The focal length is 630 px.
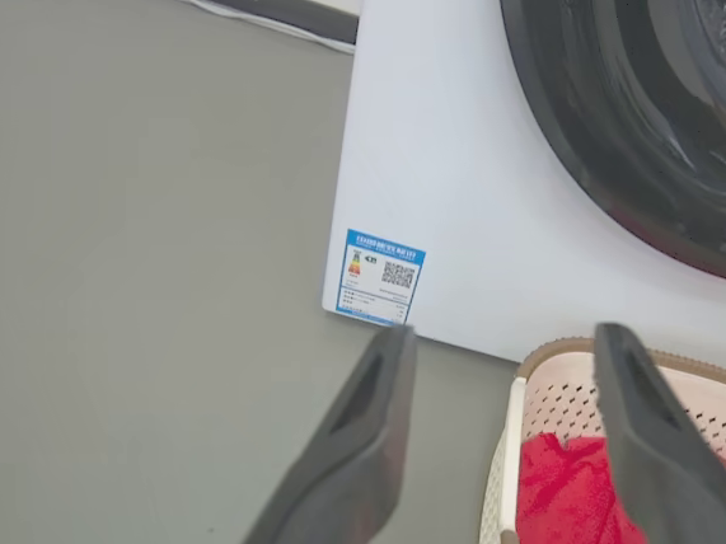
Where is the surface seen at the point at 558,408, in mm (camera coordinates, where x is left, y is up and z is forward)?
(-153, -110, 480)

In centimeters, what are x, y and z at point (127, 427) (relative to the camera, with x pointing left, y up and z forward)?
(17.6, -11.9, 52.9)

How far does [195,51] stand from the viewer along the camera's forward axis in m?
0.863

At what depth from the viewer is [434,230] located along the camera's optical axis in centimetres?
51.7

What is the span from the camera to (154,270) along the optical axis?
2.063 ft

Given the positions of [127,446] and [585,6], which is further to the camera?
[127,446]

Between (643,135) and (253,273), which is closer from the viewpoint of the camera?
(643,135)

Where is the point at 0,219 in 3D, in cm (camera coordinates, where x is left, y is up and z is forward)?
(32.5, 4.9, 64.7)

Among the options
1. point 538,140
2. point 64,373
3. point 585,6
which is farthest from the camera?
point 64,373

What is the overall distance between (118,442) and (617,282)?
0.406 meters

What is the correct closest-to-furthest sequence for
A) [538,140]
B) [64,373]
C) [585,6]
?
1. [585,6]
2. [538,140]
3. [64,373]

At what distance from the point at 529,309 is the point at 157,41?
0.616 metres

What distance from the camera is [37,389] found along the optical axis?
54.4cm

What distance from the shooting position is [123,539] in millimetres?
474

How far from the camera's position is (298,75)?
864 millimetres

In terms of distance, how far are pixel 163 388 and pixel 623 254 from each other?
1.269ft

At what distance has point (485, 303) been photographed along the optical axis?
0.553m

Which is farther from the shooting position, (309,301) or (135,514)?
(309,301)

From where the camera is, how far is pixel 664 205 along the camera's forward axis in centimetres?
40.1

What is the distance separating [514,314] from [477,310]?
0.034 m

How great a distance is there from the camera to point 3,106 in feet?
2.440

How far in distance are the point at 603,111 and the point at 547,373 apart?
201 millimetres

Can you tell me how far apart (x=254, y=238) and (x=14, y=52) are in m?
0.388
